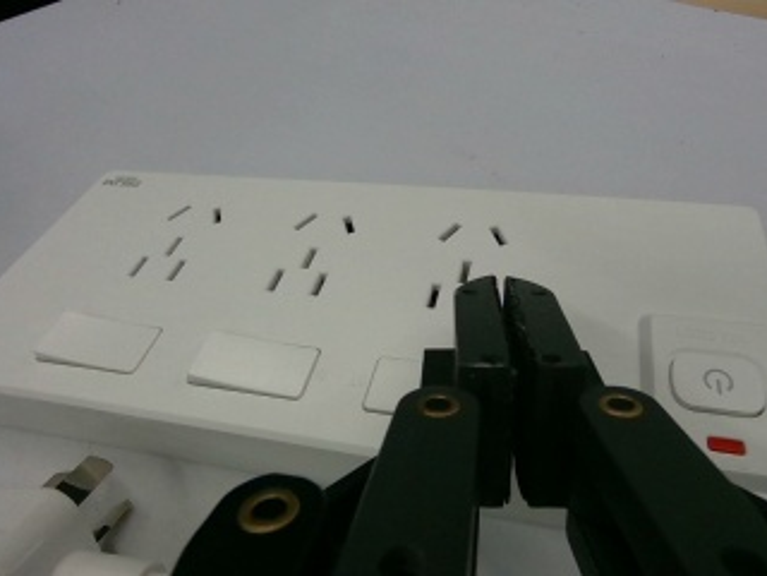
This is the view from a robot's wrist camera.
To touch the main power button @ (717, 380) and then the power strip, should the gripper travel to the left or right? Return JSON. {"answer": "left"}
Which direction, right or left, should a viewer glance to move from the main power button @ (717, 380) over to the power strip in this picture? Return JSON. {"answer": "left"}
